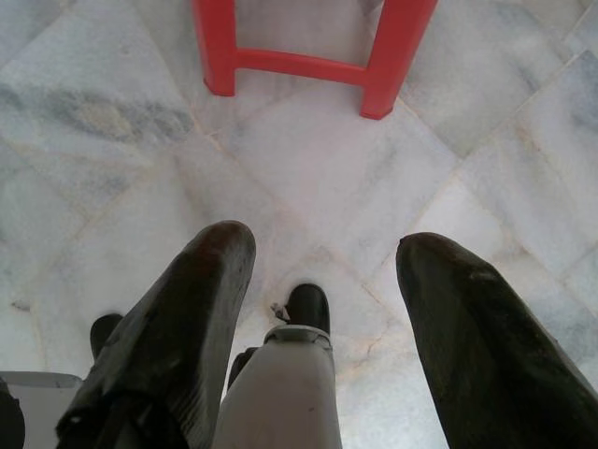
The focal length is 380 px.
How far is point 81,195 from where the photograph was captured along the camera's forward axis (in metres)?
0.653

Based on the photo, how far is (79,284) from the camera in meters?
0.641

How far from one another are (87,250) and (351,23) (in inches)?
24.33

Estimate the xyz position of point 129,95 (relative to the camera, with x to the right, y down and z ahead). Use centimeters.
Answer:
(-30.3, -22.8, 66.7)

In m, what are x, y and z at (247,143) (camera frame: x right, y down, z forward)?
(-0.090, -0.140, 0.662)

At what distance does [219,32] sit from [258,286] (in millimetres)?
396

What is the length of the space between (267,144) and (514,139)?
1.484ft

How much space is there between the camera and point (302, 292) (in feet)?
2.085

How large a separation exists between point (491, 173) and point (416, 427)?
1.530 feet

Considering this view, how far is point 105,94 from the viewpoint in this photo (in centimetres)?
66.7

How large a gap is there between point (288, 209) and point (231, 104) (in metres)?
0.215

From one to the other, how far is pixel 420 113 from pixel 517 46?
234 millimetres

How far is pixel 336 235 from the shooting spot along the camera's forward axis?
65.3 cm

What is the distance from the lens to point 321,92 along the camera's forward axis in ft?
2.199

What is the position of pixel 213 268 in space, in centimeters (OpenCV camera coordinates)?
(-1.6, 0.9, 7.2)

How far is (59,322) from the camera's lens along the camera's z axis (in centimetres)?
63.5

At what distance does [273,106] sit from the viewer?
66.8 centimetres

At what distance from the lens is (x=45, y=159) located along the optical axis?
65.8 cm
